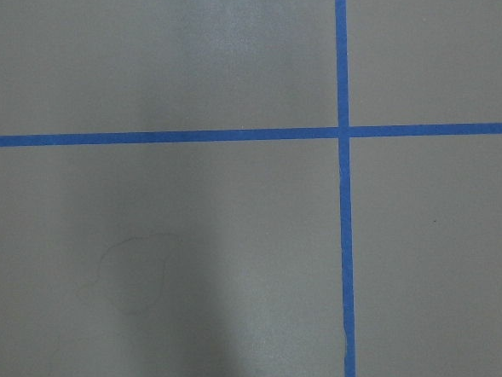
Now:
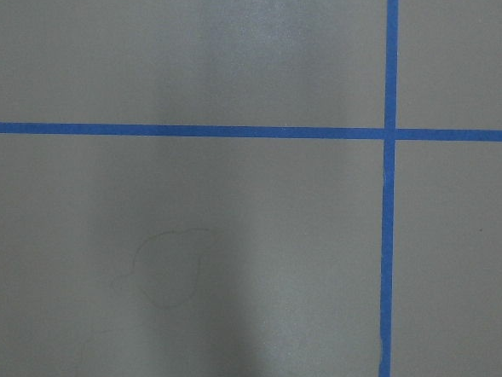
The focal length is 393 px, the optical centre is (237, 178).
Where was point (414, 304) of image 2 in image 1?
[375, 296]
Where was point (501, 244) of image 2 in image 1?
[455, 233]
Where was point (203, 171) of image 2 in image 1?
[163, 177]
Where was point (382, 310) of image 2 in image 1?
[344, 304]
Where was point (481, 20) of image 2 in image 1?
[425, 18]
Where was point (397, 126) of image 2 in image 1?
[350, 124]
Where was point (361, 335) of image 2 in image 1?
[326, 329]
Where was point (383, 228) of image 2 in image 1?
[341, 223]
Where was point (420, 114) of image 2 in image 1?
[372, 112]
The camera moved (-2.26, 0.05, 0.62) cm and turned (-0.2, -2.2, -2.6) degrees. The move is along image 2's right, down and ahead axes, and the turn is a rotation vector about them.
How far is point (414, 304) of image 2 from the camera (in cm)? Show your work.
In image 1: (375, 296)
Lens distortion: small
Without the rotation = (375, 296) rotated by (0.2, 2.2, 2.6) degrees = (386, 303)
Shift in x = 386 - 414 = -28 px
Pixels from centre = 386 - 237 = 149 px
Depth = (focal length * move right - pixels from centre * move ahead) / shift = (393 * (-2.26) - 149 * 0.62) / (-28) = (-888.18 - 92.38) / (-28) = -980.56 / (-28) = 35.0 cm
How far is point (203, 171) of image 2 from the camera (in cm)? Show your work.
In image 1: (163, 177)
Lens distortion: small
Without the rotation = (163, 177) rotated by (0.2, 2.2, 2.6) degrees = (179, 173)
Shift in x = 179 - 203 = -24 px
Pixels from centre = 179 - 237 = -58 px
Depth = (focal length * move right - pixels from centre * move ahead) / shift = (393 * (-2.26) - (-58) * 0.62) / (-24) = (-888.18 - (-35.96)) / (-24) = -852.22 / (-24) = 35.5 cm
